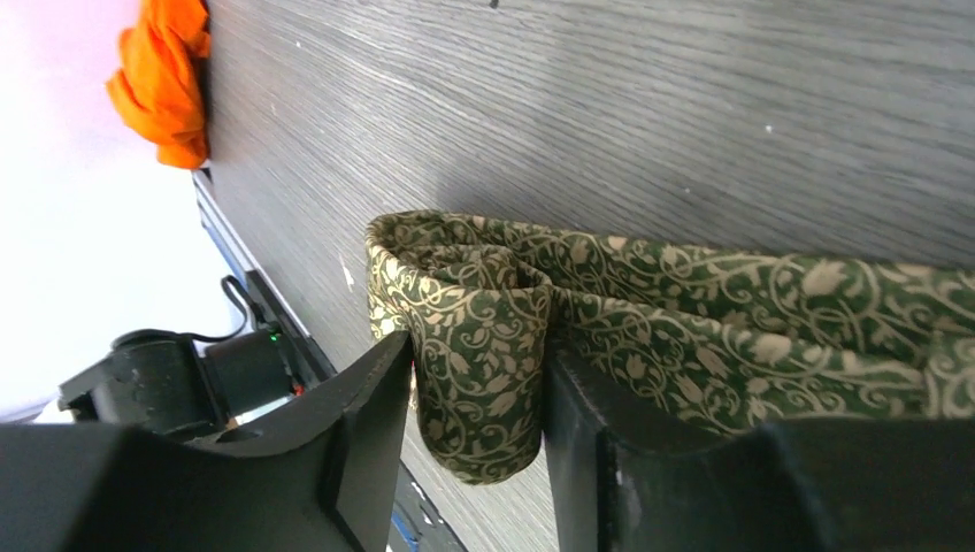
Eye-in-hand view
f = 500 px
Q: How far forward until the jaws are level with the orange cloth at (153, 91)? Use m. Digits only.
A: 0.287
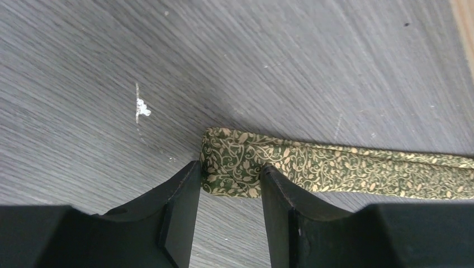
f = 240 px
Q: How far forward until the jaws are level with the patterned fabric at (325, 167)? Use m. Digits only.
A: 0.019
